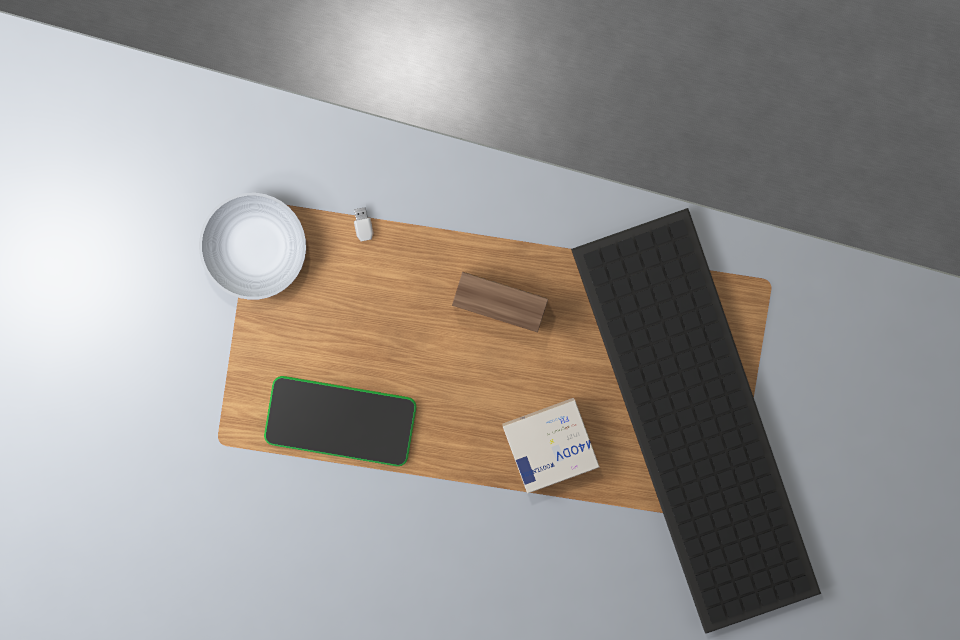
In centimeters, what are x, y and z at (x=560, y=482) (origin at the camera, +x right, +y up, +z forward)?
(8.6, -17.4, 153.9)

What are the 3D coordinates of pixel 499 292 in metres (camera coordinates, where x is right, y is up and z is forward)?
(0.020, 0.028, 1.483)

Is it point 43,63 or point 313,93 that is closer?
point 43,63

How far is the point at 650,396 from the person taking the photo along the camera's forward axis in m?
1.521

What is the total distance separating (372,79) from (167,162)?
737mm

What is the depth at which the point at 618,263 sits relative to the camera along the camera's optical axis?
4.958 feet

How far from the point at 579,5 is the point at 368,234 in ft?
2.755

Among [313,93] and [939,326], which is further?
[313,93]

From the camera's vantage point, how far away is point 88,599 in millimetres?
1545

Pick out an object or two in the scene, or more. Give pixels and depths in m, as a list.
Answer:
- plug [363,225]: 1.517 m
- bowl [252,246]: 1.523 m

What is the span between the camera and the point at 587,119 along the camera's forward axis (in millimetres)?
2217

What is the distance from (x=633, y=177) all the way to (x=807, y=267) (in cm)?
71.9

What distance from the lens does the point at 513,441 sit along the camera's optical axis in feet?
4.951

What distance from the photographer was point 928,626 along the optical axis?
5.074ft

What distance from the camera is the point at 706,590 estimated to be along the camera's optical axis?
152.9 centimetres

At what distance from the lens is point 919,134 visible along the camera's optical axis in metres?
2.218

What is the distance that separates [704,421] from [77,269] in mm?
684
